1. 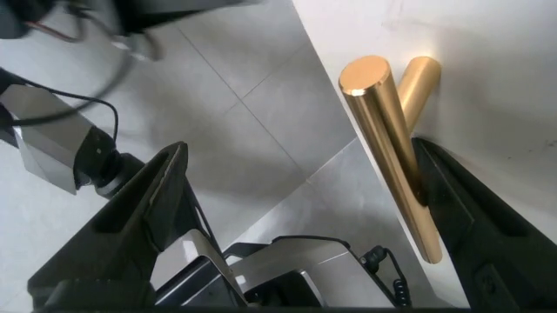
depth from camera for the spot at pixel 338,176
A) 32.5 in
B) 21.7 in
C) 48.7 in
A
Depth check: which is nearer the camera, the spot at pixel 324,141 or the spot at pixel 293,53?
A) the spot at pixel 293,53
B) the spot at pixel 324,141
A
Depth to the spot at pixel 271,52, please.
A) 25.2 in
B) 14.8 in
A
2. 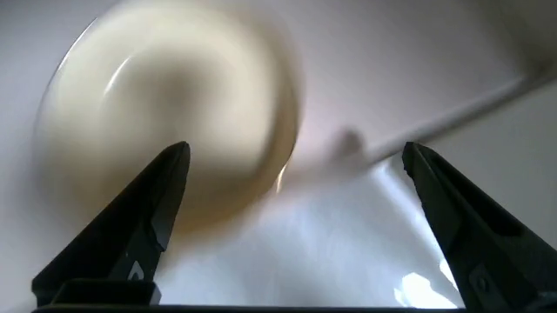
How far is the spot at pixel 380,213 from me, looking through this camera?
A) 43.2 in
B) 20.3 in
B
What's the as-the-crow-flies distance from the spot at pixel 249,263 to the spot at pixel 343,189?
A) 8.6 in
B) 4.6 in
A
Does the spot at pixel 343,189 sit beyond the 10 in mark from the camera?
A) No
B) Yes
B
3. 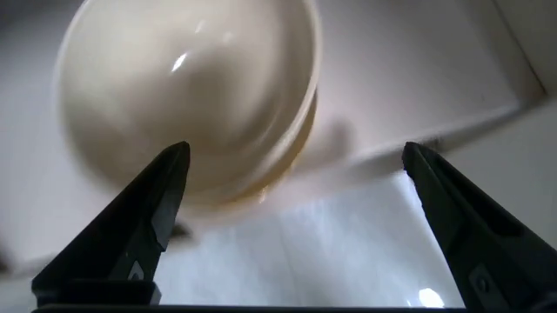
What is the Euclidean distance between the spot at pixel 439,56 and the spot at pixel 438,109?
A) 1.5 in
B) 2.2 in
A
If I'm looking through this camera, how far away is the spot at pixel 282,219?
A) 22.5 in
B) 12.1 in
A
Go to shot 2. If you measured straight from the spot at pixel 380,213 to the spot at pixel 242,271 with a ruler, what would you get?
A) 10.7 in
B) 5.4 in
A
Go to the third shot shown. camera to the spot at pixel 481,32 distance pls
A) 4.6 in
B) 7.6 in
B
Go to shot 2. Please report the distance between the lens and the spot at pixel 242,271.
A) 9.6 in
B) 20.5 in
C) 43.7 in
B
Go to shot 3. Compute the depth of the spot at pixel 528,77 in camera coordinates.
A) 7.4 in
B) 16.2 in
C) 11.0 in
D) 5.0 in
A
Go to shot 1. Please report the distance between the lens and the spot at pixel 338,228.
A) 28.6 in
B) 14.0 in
A
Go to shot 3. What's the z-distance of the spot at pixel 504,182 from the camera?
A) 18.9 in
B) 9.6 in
B
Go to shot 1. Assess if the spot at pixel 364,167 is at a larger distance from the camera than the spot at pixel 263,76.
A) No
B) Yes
B
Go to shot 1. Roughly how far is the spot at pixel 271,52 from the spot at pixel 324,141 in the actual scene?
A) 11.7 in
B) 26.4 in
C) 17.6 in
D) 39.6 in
A
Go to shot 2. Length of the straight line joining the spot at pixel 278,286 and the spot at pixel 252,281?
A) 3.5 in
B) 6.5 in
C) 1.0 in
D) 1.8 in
D
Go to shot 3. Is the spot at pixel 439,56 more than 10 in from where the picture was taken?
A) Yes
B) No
B
